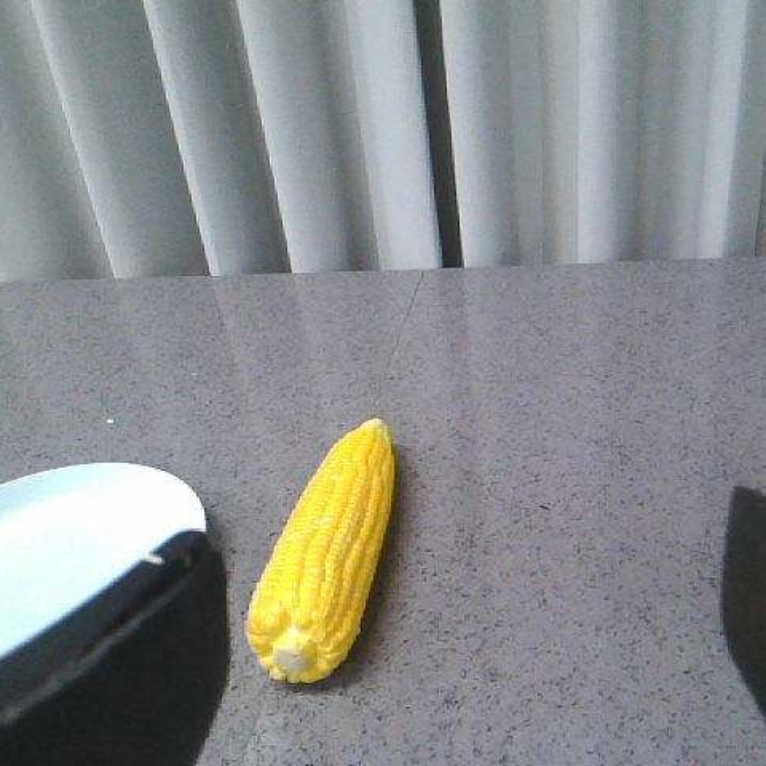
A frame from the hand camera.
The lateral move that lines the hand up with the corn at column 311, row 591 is 3 inches left.
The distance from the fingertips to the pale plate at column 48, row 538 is 17 inches.
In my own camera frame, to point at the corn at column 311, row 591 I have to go down.
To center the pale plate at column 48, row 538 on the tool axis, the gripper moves 10 inches left and 7 inches down.
